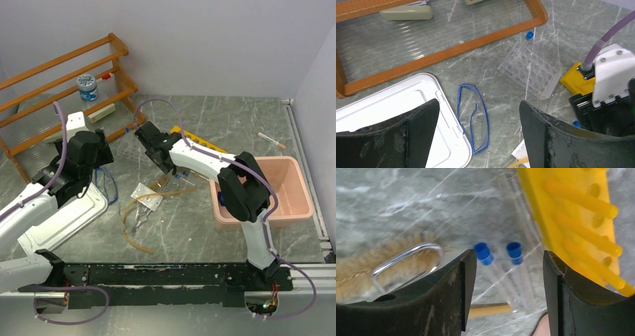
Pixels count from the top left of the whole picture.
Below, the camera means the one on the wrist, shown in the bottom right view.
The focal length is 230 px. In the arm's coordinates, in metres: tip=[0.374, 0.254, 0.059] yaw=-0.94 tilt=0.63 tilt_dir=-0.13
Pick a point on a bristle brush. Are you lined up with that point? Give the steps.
Bristle brush: at (355, 266)
Where the gripper would land if lowered straight down: (483, 225)
Offset right in the picture ≈ -0.090 m
Offset up in the picture ≈ -0.006 m
Picture right, in the arm's axes = (cos(yaw), sin(yaw)) = (cos(-0.94), sin(-0.94)) = (0.590, -0.808)
Picture up, in the arm's axes = (-sin(yaw), cos(yaw)) = (0.808, 0.590)
Move = offset right * picture right + offset up * picture up = -0.090 * (0.590, -0.808) + (-0.006) * (0.808, 0.590) = (-0.058, 0.069) m
Target = tip + move = (0.374, 0.254) + (-0.058, 0.069) = (0.316, 0.323) m
Distance to move = sqrt((-0.058)^2 + 0.069^2) = 0.090 m
Lined up (within 0.02 m)? 0.090 >= 0.02, so no
